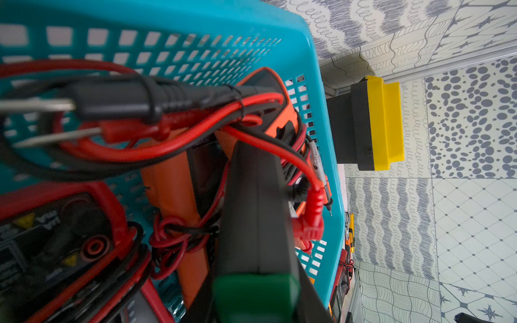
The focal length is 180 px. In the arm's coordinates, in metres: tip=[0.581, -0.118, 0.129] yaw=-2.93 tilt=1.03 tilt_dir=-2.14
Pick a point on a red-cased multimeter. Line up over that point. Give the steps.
Red-cased multimeter: pixel (65, 233)
Going straight down, the gripper lands at: (208, 246)
Offset right in the image ~ -0.069 m
Offset up in the image ~ 0.017 m
Image right, in the arm's axes = (cos(yaw), sin(yaw)) = (cos(-2.93), sin(-2.93)) = (-0.978, -0.210)
Image up, in the arm's axes = (-sin(yaw), cos(yaw)) = (0.210, -0.978)
Move = offset right * image right + offset up * image up = -0.069 * (-0.978, -0.210) + 0.017 * (0.210, -0.978) = (0.071, -0.002) m
Target = tip + move = (0.581, -0.118) + (0.071, -0.002) = (0.652, -0.120) m
Length of the move = sqrt(0.071**2 + (-0.002)**2) = 0.071 m
Lined up before moving (within 0.02 m)? 0.071 >= 0.02, so no
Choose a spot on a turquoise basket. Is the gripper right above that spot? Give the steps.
Turquoise basket: pixel (194, 42)
Going straight down, the gripper lands at: (208, 246)
Offset right in the image ~ -0.033 m
Offset up in the image ~ 0.110 m
Image right, in the arm's axes = (cos(yaw), sin(yaw)) = (cos(-2.93), sin(-2.93)) = (-0.978, -0.210)
Image up, in the arm's axes = (-sin(yaw), cos(yaw)) = (0.210, -0.978)
Move = offset right * image right + offset up * image up = -0.033 * (-0.978, -0.210) + 0.110 * (0.210, -0.978) = (0.055, -0.101) m
Target = tip + move = (0.581, -0.118) + (0.055, -0.101) = (0.636, -0.219) m
Length of the move = sqrt(0.055**2 + (-0.101)**2) = 0.115 m
Lined up (within 0.02 m)? 0.115 >= 0.02, so no
